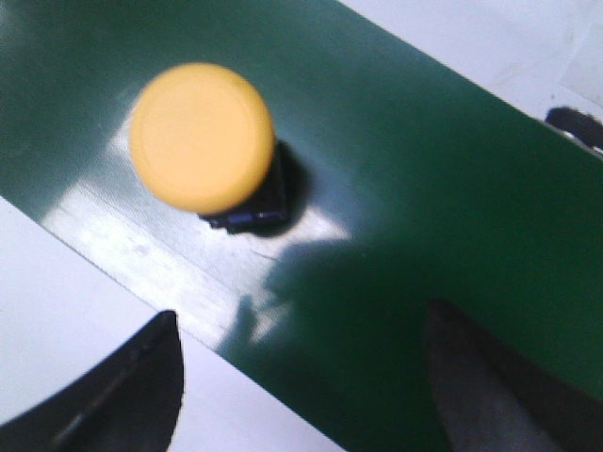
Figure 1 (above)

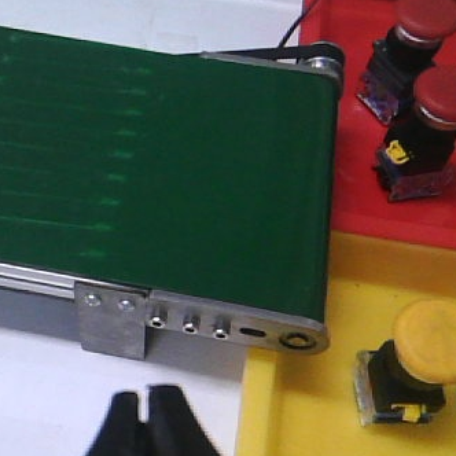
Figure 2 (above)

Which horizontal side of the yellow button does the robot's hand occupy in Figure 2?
Left

